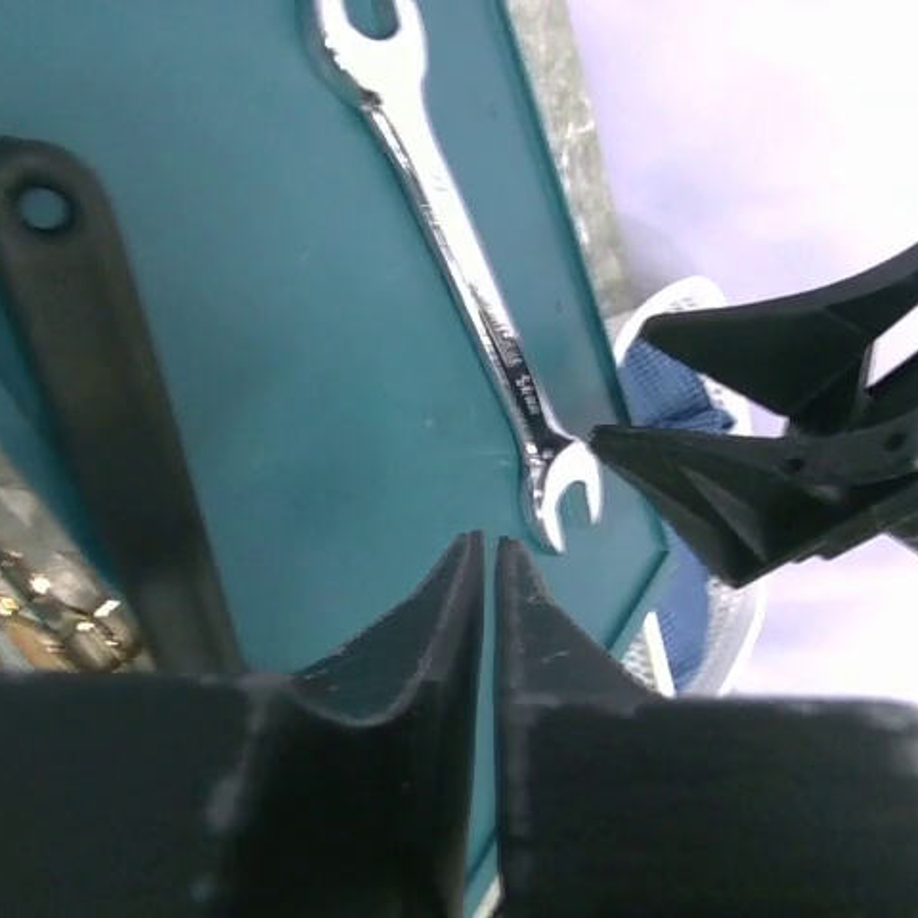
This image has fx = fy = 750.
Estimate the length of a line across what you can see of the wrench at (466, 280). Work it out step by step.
Actual span ≈ 18.2 cm
Endpoints: (370, 37), (558, 512)
Span in the image = √((558 − 370)² + (512 − 37)²) = 511 px
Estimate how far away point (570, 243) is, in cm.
32.1
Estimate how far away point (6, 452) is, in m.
0.155
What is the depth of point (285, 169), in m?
0.208
